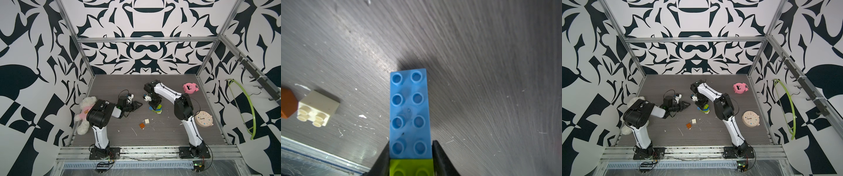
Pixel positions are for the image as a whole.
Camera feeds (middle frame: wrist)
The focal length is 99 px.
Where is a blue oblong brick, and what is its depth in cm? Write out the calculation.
Location: (410, 106)
Opposite edges: (390, 116), (429, 113)
Apparent span = sqrt((429 - 390)**2 + (116 - 113)**2) = 39 px
Real span ~ 2.8 cm
Depth = focal length * real span / apparent span = 99 * 2.8 / 39 = 7.1 cm
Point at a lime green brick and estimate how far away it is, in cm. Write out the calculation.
Location: (410, 166)
Opposite edges: (389, 167), (433, 167)
Apparent span = 433 - 389 = 44 px
Real span ~ 2.9 cm
Depth = focal length * real span / apparent span = 99 * 2.9 / 44 = 6.5 cm
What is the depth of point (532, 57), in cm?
8.3
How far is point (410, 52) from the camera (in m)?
0.086
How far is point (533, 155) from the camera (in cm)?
19.3
